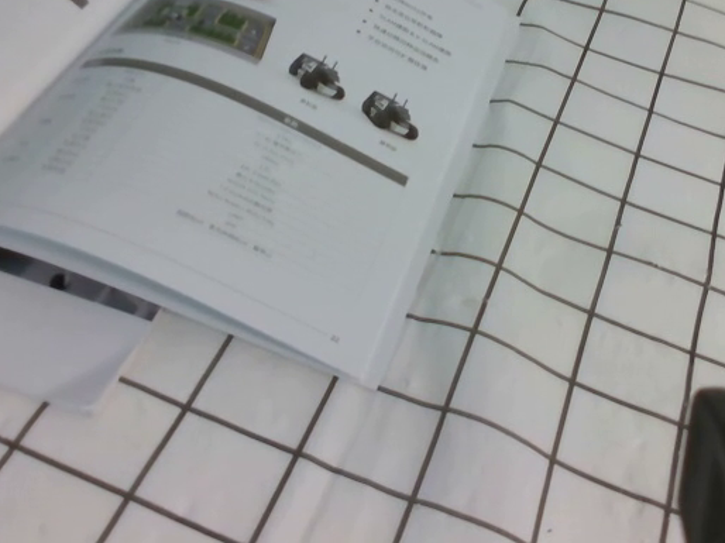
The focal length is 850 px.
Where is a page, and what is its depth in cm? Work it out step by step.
Pixel: (250, 148)
Edge pixels: (86, 53), (450, 187)
Size in pixels = √((450 − 86)² + (187 − 53)²) = 388 px
Physical size ≈ 20.1 cm
Distance = focal length × physical size ÷ size in pixels = 850 × 20.1 ÷ 388 = 44.0 cm
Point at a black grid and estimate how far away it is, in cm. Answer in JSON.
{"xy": [476, 332], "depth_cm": 37.4}
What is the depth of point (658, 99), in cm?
48.8
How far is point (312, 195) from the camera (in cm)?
40.2
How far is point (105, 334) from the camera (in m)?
0.352
